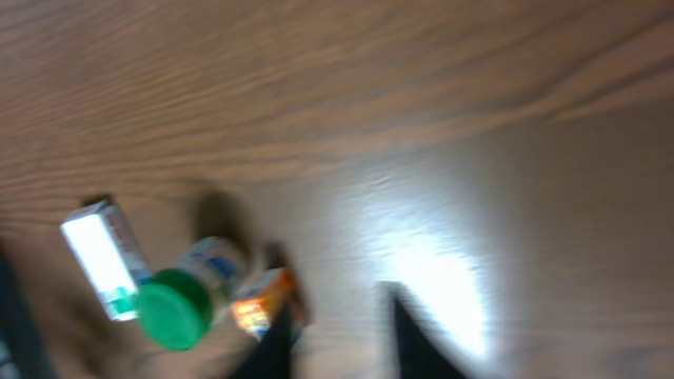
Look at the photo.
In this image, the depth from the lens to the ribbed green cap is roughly 26.4 centimetres.
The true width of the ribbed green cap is 5.9 centimetres.
